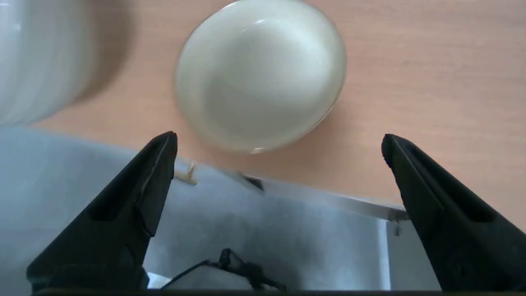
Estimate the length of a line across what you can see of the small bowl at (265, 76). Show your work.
Real size ~ 15.7 cm
Opposite edges: (176, 76), (344, 76)
Size in pixels = 344 - 176 = 168 px
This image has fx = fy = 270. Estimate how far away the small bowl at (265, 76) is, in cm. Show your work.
Distance from the camera = focal length * real size / size in pixels = 270 * 15.7 / 168 = 25.2 cm
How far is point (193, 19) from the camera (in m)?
0.288
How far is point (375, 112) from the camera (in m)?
0.217
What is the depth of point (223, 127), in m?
0.235
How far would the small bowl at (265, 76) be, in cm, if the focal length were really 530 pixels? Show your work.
Distance from the camera = focal length * real size / size in pixels = 530 * 15.7 / 168 = 49.5 cm
